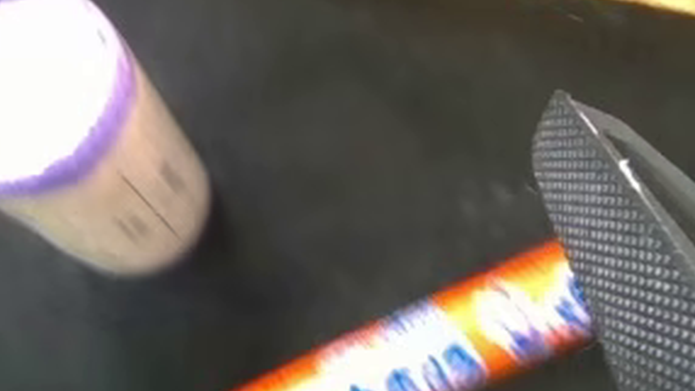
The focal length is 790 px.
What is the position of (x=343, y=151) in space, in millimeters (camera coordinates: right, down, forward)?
(-2, -17, 316)

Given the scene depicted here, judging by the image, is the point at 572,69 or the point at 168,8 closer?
the point at 572,69

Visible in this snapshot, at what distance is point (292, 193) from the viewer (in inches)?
12.34

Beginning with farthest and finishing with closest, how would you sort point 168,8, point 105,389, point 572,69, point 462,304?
1. point 168,8
2. point 572,69
3. point 105,389
4. point 462,304

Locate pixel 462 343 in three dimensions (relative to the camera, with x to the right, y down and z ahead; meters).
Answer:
(0.035, 0.046, 0.265)

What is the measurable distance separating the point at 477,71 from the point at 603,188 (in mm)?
212

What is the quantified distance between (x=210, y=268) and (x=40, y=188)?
0.11m

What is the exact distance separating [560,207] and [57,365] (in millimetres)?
234

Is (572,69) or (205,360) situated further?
(572,69)

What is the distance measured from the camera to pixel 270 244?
308 millimetres

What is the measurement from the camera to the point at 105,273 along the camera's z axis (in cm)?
30.9

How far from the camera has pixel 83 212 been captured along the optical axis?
22.8 centimetres

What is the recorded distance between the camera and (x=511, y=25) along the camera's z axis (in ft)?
1.06

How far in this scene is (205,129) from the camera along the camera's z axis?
32.5 centimetres

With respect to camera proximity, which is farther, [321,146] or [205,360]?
[321,146]

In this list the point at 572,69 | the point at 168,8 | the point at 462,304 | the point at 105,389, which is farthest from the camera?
the point at 168,8

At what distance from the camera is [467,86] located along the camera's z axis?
319mm

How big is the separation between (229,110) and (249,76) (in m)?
0.02

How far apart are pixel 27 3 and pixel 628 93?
0.706 ft

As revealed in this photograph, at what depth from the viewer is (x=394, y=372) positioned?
0.26 m

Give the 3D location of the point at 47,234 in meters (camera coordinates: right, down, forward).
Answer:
(-0.095, 0.013, 0.240)

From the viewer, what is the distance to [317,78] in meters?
0.33

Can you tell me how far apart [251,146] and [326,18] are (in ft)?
0.21
